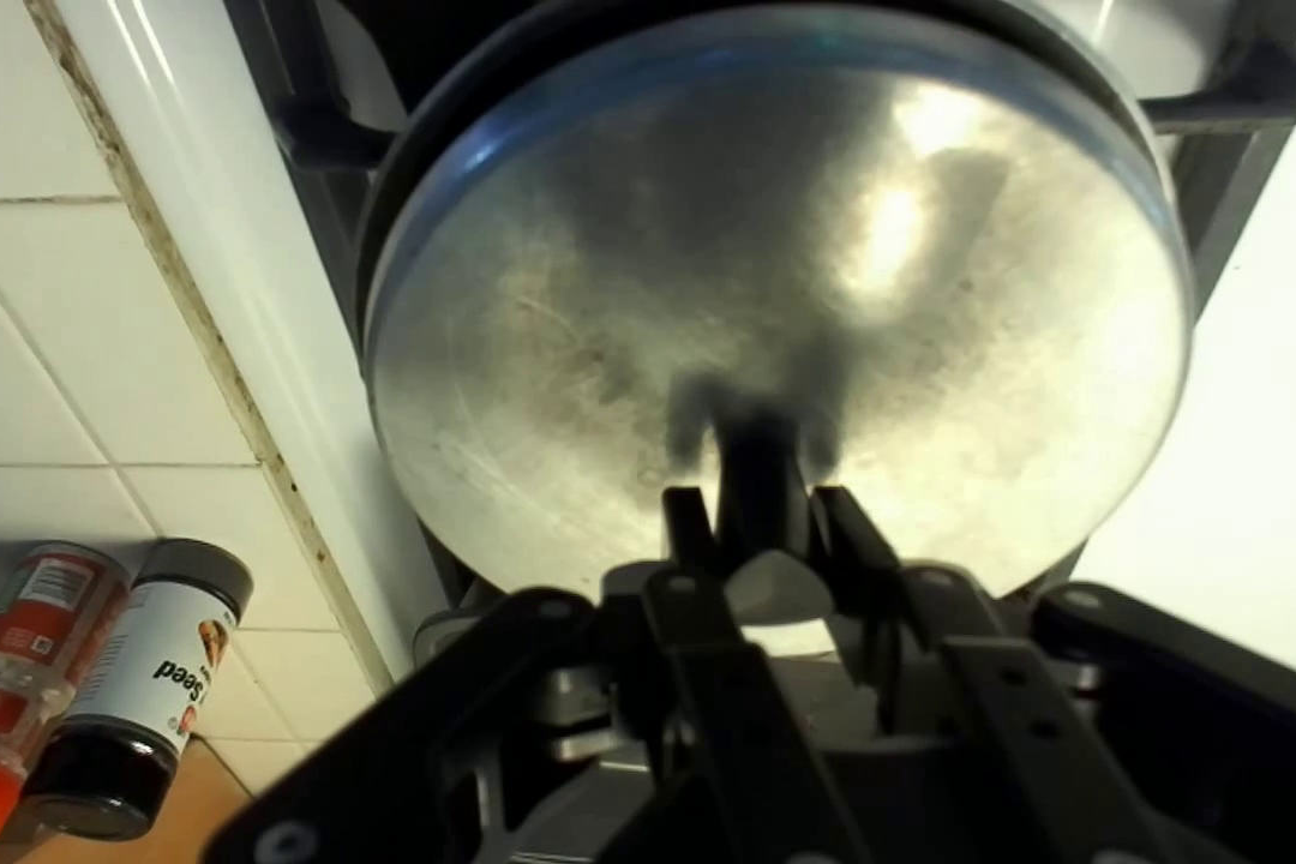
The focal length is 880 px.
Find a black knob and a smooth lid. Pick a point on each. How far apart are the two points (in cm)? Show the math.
Black knob: at (763, 466), depth ≈ 15.7 cm
Smooth lid: at (562, 312), depth ≈ 14.8 cm
Gap across the image ≈ 4.4 cm
Depth gap = 15.7 - 14.8 = 0.9 cm
Straight-line distance = √(gap across the image² + depth gap²) = √(4.4² + 0.9²) = 4.5 cm
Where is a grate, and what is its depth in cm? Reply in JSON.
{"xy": [328, 137], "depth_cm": 22.7}
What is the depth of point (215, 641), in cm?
36.1
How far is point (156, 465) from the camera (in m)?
0.34
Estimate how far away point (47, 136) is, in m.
0.25
